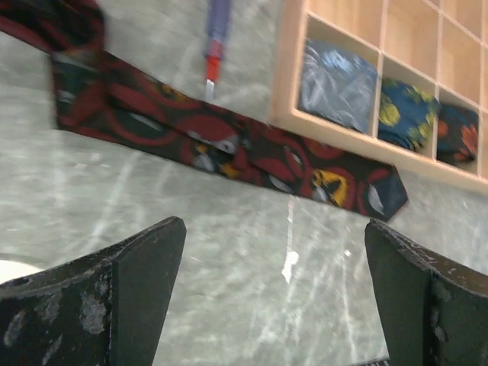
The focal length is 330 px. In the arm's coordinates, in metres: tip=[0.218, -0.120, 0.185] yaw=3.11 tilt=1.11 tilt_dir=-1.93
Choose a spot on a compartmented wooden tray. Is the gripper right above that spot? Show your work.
Compartmented wooden tray: pixel (438, 45)
Where the gripper would land: (172, 223)
Offset right in the picture ≈ 0.328 m
Offset up in the picture ≈ 0.249 m
Picture right, in the arm's axes = (cos(yaw), sin(yaw)) = (cos(3.11), sin(3.11)) = (-1.000, 0.032)
Picture up, in the arm's axes = (-sin(yaw), cos(yaw)) = (-0.032, -1.000)
Move = offset right × picture right + offset up × picture up = 0.328 × (-1.000, 0.032) + 0.249 × (-0.032, -1.000) = (-0.336, -0.239) m
Target = tip + move = (0.218, -0.120) + (-0.336, -0.239) = (-0.118, -0.359) m
Length of the move = √((-0.336)² + (-0.239)²) = 0.412 m
Lined up (within 0.02 m)? 0.412 ≥ 0.02, so no
